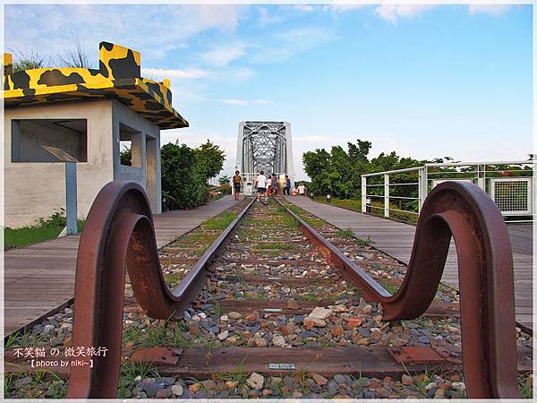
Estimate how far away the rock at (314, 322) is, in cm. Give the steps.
Opposite edges: (303, 324), (325, 320)
Real size ~ 13.4 cm
Size in the image = sqrt((325 - 303)**2 + (324 - 320)**2) = 22 px
Focal length ~ 430 px
Distance = focal length * real size / size in the image = 430 * 13.4 / 22 = 261.9 cm
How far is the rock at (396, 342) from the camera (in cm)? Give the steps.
Opposite edges: (388, 342), (408, 342)
Real size ~ 10.6 cm
Size in the image = 408 - 388 = 20 px
Distance = focal length * real size / size in the image = 430 * 10.6 / 20 = 227.9 cm
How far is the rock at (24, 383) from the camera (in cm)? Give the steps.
Opposite edges: (15, 384), (32, 379)
Real size ~ 7.8 cm
Size in the image = sqrt((32 - 15)**2 + (384 - 379)**2) = 18 px
Distance = focal length * real size / size in the image = 430 * 7.8 / 18 = 186.3 cm
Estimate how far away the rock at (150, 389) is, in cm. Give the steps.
Opposite edges: (143, 380), (157, 393)
Real size ~ 8.0 cm
Size in the image = sqrt((157 - 143)**2 + (393 - 380)**2) = 19 px
Distance = focal length * real size / size in the image = 430 * 8.0 / 19 = 181.1 cm
